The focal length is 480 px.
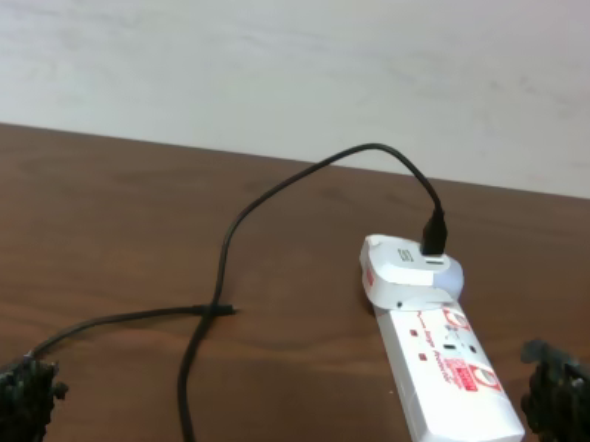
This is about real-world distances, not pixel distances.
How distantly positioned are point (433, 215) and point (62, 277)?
0.276 m

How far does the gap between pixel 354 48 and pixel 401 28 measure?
5.4cm

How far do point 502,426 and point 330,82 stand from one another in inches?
15.97

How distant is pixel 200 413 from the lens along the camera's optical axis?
27.4 centimetres

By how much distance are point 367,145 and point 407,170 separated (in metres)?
0.073

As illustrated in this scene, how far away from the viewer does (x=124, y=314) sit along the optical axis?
13.09 inches

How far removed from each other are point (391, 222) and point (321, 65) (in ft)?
0.644

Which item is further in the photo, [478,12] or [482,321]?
[478,12]

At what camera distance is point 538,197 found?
615 millimetres

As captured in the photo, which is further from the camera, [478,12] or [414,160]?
[414,160]

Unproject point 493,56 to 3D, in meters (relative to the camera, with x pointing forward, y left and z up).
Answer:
(0.546, -0.222, 0.185)

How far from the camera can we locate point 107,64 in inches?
21.35

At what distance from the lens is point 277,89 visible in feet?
1.837

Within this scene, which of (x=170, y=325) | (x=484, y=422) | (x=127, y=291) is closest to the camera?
(x=484, y=422)

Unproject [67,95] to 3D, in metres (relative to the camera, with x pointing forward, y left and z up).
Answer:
(0.559, 0.270, 0.149)

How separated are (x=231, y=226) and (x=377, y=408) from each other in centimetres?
21.4

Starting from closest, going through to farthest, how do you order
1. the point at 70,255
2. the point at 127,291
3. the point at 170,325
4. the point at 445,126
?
the point at 170,325, the point at 127,291, the point at 70,255, the point at 445,126

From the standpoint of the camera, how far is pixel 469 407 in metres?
0.275

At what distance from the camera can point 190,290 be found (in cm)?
36.6

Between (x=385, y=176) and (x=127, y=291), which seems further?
(x=385, y=176)

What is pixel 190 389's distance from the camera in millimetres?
288

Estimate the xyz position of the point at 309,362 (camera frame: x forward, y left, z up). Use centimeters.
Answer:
(32.0, -1.0, -9.5)

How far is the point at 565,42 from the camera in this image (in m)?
0.539
